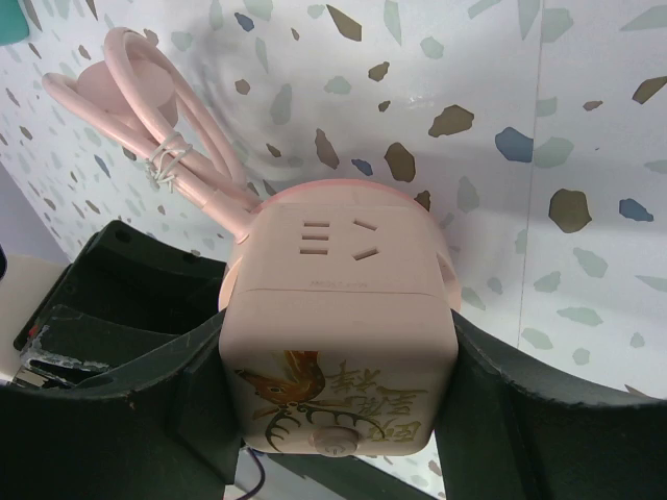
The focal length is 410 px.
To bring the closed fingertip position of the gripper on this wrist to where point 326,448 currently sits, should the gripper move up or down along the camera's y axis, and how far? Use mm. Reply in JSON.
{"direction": "down", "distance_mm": 34}

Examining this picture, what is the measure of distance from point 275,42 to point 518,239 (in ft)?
0.451

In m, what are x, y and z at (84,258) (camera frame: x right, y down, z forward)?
(-0.117, 0.001, 0.185)

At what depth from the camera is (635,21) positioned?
0.375 feet

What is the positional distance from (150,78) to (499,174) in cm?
14.3

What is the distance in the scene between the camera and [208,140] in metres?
0.193

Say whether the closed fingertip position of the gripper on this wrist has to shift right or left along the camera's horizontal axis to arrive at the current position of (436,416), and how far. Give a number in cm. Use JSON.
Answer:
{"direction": "right", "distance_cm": 2.6}

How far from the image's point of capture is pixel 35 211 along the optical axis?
53.0 cm

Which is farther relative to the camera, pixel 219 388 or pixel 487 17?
pixel 487 17

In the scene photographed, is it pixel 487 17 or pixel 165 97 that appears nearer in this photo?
pixel 487 17

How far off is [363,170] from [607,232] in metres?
0.106

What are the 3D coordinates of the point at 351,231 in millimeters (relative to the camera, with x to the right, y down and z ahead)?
(3, -7, 117)

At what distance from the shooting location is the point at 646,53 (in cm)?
11.7

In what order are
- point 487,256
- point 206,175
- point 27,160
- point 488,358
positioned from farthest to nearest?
point 27,160, point 487,256, point 206,175, point 488,358

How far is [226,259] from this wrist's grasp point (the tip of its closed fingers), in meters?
0.196

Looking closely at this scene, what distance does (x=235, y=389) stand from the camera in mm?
99

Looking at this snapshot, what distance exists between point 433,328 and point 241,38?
16.9 centimetres

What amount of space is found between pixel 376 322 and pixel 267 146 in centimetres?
15.9

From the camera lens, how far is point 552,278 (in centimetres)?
17.6

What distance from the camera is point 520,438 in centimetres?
6.5

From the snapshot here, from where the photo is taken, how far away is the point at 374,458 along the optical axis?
390 millimetres

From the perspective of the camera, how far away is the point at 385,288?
0.329ft

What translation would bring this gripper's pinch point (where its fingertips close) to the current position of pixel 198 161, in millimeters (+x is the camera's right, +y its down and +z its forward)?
(-52, -53, 2)

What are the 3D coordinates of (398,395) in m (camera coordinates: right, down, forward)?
(0.014, 0.033, 0.099)

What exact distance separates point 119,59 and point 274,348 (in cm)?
12.6

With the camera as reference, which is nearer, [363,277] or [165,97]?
[363,277]

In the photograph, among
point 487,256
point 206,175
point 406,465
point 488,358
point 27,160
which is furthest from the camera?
point 27,160
